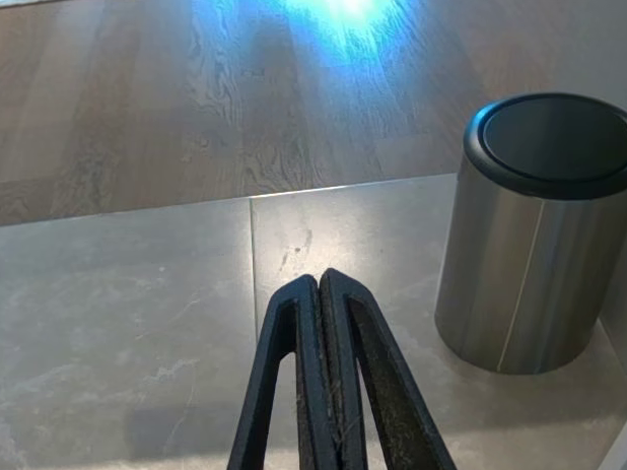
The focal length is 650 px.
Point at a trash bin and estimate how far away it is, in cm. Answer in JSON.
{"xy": [555, 144], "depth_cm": 70.6}
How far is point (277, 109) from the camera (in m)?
1.312
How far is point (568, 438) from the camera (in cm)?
78.9
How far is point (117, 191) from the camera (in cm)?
119.1
